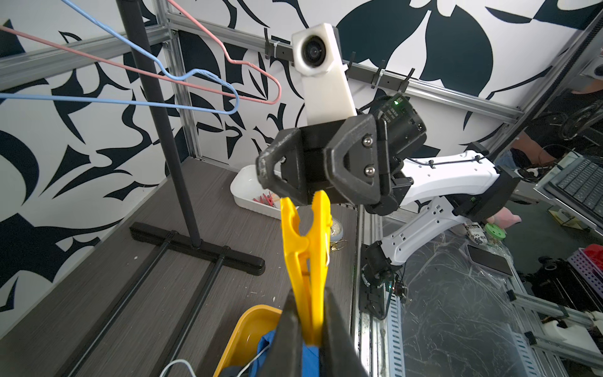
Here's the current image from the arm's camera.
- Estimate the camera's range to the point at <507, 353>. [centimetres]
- Depth: 56.8 centimetres.
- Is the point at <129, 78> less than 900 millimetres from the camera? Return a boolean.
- true
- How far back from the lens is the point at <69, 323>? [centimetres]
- Roughly 45.0 centimetres.
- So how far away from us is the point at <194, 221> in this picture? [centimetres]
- Around 51.7 centimetres.
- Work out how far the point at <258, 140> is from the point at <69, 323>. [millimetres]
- Estimated: 645 millimetres.
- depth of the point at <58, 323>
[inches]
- About 17.6 inches from the camera.
